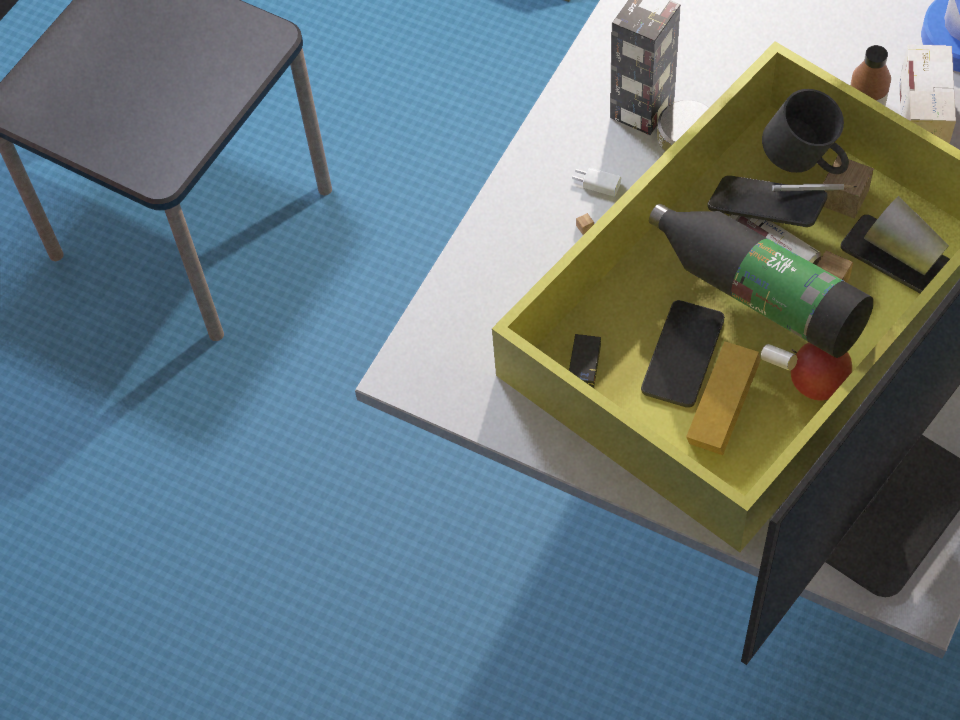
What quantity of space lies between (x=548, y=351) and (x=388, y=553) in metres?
0.86

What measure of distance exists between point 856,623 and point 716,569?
0.821 ft

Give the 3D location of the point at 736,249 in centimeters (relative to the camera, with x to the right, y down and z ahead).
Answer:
(32.5, -14.0, 226.3)

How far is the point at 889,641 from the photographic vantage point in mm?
2985

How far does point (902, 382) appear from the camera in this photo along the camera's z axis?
6.118ft

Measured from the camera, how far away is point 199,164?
2.99m

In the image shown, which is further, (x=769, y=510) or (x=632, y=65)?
(x=632, y=65)

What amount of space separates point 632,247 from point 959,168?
445 mm

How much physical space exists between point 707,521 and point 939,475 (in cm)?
30.1

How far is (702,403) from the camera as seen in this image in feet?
7.46

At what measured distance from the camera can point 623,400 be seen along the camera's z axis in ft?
7.64

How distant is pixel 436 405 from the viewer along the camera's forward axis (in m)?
2.34

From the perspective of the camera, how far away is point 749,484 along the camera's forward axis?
7.405 ft

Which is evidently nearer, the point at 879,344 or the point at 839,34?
the point at 879,344

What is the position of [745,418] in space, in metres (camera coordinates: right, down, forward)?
(0.343, 0.076, 2.305)

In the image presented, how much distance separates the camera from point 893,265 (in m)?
2.40

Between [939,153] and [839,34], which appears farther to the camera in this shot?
[839,34]

